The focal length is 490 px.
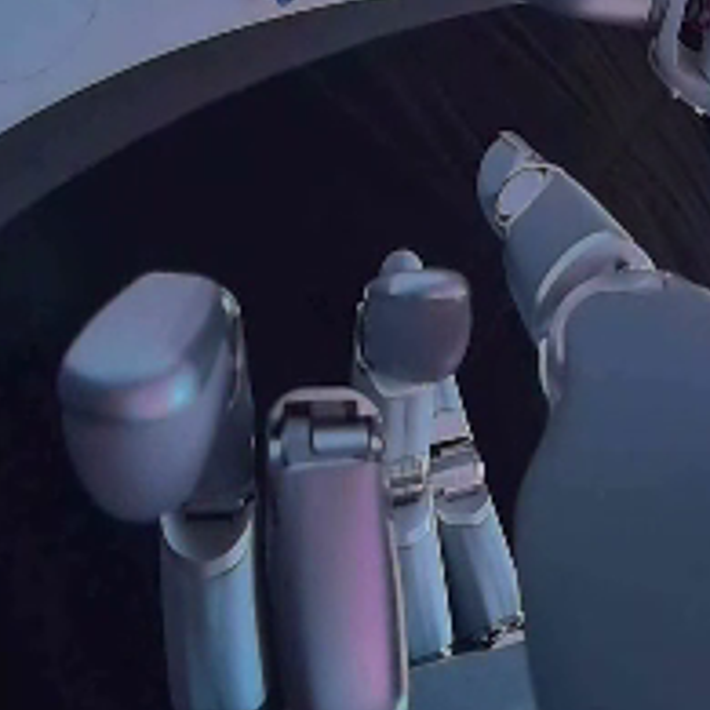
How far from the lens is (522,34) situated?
129.3 centimetres

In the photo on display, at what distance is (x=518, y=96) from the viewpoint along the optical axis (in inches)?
46.43

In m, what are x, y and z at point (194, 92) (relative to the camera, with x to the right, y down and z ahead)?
(-0.121, -0.144, 0.335)

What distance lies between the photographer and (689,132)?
193.2 centimetres

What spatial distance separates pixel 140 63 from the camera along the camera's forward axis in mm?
270

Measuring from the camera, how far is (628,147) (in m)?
1.478

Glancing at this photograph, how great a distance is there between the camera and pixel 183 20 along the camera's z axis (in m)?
0.259

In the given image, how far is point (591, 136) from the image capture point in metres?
1.349

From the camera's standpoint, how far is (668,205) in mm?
1528

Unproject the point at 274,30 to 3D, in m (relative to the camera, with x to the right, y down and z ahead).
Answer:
(-0.070, -0.188, 0.345)

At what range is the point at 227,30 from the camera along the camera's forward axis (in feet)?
1.000
